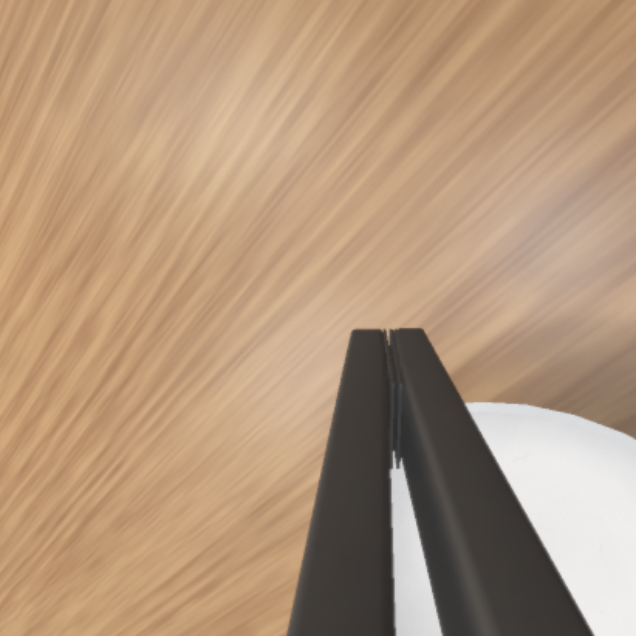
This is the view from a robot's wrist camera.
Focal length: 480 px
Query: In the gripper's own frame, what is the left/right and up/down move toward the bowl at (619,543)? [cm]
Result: The offset is 8 centimeters to the right and 8 centimeters down.
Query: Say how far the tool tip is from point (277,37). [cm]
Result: About 13 centimeters.
